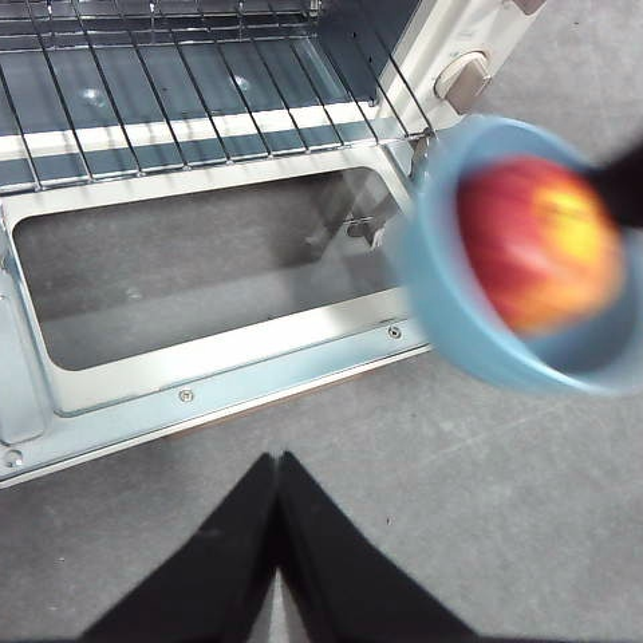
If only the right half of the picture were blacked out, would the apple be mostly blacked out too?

yes

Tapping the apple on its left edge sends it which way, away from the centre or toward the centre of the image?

away from the centre

